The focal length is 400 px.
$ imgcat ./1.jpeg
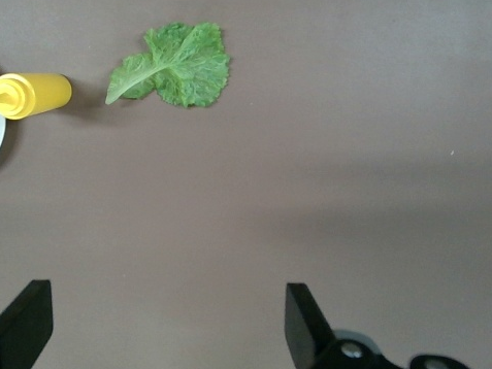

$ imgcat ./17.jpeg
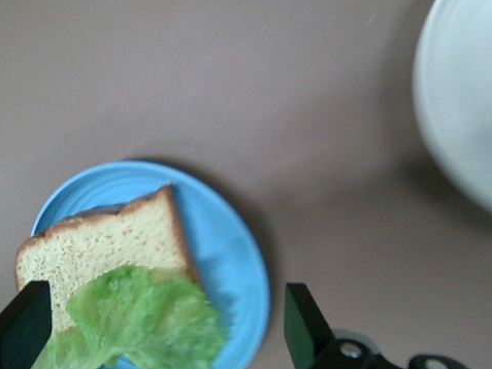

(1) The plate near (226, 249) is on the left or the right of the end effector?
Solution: That's right.
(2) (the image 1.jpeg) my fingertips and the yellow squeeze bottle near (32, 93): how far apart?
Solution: roughly 32.3 centimetres
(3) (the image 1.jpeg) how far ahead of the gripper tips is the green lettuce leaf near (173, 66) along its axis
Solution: 37.3 centimetres.
